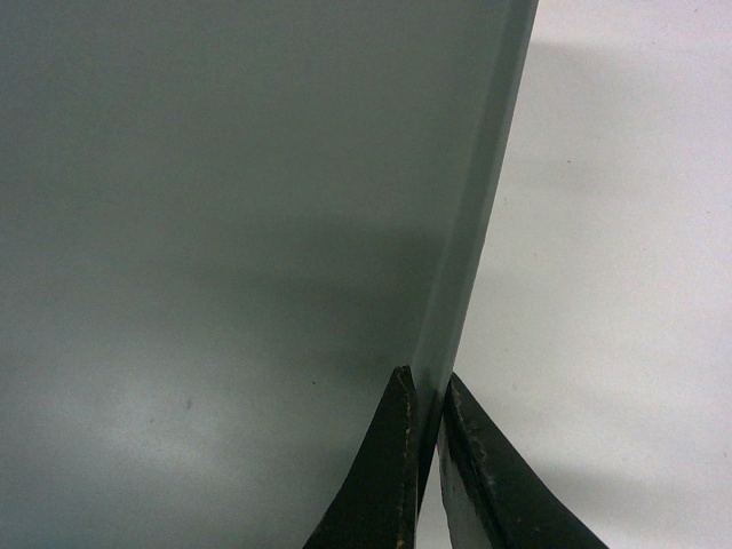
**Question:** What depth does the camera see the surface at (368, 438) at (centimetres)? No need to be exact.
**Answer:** 8

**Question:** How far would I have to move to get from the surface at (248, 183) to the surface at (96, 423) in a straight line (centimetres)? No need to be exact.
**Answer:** 7

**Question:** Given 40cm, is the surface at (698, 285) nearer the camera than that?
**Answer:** Yes

